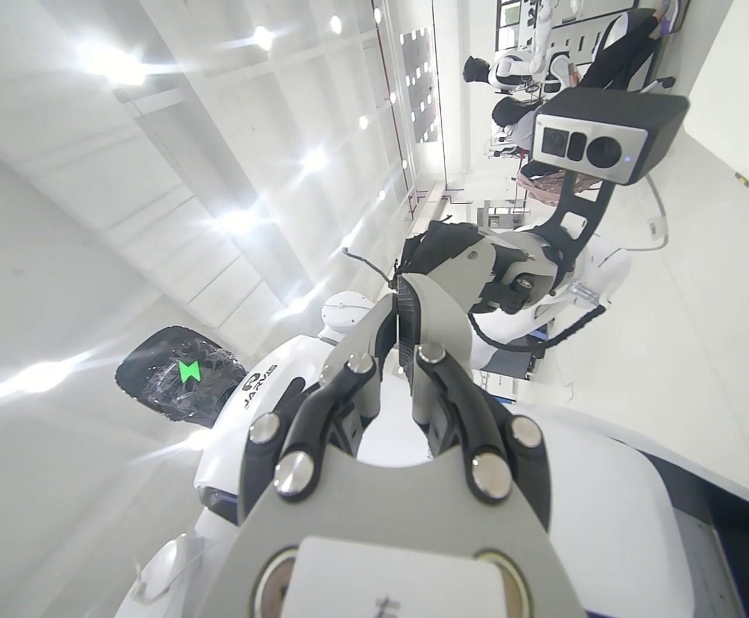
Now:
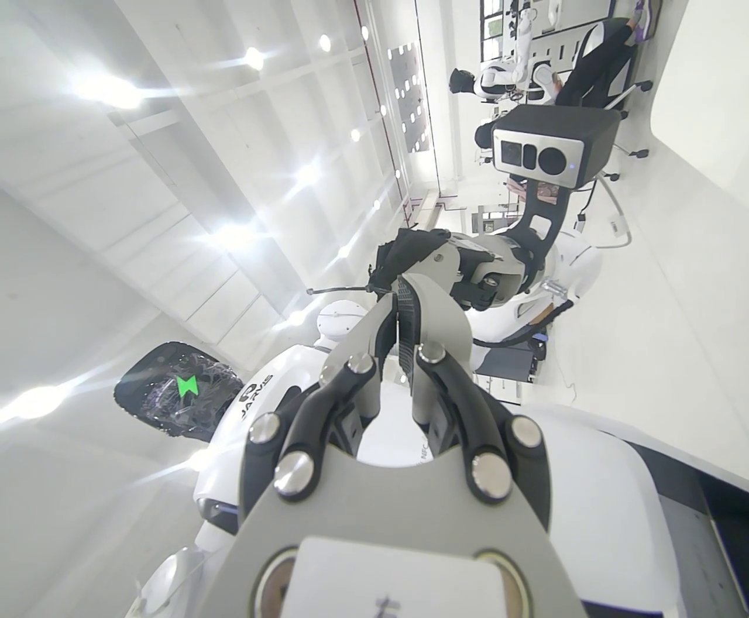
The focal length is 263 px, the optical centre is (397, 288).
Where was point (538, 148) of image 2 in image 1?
[589, 137]
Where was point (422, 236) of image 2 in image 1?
[456, 230]
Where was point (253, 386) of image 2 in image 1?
[256, 375]
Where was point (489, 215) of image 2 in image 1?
[495, 211]
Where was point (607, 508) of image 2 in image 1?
[620, 520]
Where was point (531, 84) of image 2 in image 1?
[548, 76]
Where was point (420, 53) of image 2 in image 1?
[433, 39]
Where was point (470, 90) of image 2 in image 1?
[484, 79]
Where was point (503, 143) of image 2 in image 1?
[546, 130]
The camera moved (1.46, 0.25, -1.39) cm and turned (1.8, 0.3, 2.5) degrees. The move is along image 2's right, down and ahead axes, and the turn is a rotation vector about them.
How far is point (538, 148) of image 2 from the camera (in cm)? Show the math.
In image 1: (589, 137)
Lens distortion: small
Corrected for the turn = (589, 137) rotated by (-1.8, -0.3, -2.5) degrees = (577, 140)
Shift in x = 577 - 538 = 39 px
Pixels from centre = 577 - 397 = 180 px
Depth = (focal length * move right - pixels from centre * move ahead) / shift = (263 * 1.46 - 180 * (-1.39)) / 39 = (383.98 - (-250.2)) / 39 = 634.18 / 39 = 16.3 cm
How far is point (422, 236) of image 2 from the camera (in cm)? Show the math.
In image 1: (456, 230)
Lens distortion: small
Corrected for the turn = (456, 230) rotated by (-1.8, -0.3, -2.5) degrees = (452, 236)
Shift in x = 452 - 422 = 30 px
Pixels from centre = 452 - 397 = 55 px
Depth = (focal length * move right - pixels from centre * move ahead) / shift = (263 * 1.46 - 55 * (-1.39)) / 30 = (383.98 - (-76.45)) / 30 = 460.43 / 30 = 15.3 cm
